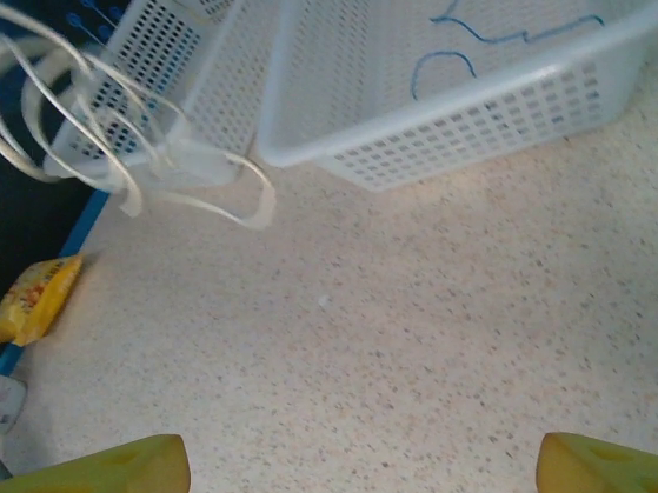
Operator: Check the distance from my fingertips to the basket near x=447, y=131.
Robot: 24.2 cm
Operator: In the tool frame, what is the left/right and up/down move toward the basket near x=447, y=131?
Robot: right: 5.6 cm, up: 3.2 cm
